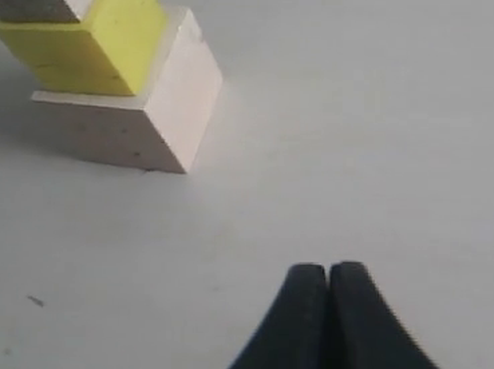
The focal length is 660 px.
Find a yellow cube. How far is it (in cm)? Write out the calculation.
Location: (99, 55)
Edge pixels: (36, 74), (158, 2)
Span in the image = sqrt((158 - 36)^2 + (74 - 2)^2) = 142 px
Real span: about 8.3 cm
Depth = focal length * real span / span in the image = 660 * 8.3 / 142 = 38.6 cm
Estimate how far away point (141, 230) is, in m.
0.43
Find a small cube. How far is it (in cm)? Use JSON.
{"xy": [150, 131], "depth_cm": 41.0}
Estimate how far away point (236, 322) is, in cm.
39.0
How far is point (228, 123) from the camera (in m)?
0.47
